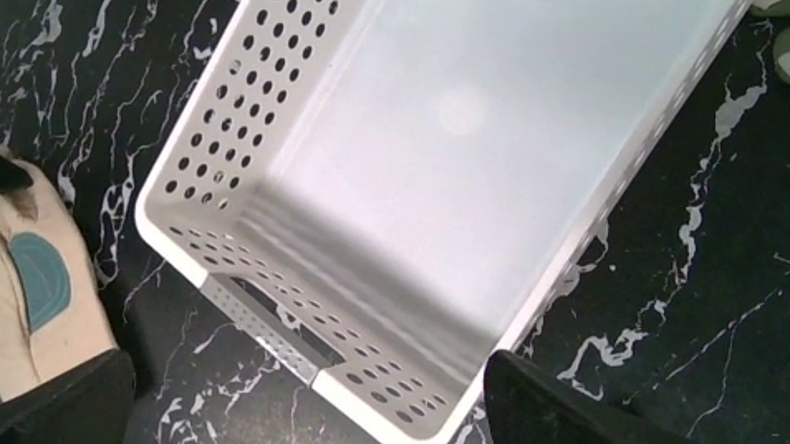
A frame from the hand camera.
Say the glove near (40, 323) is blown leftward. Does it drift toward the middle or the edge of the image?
the edge

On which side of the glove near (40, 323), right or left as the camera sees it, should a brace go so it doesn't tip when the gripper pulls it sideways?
right

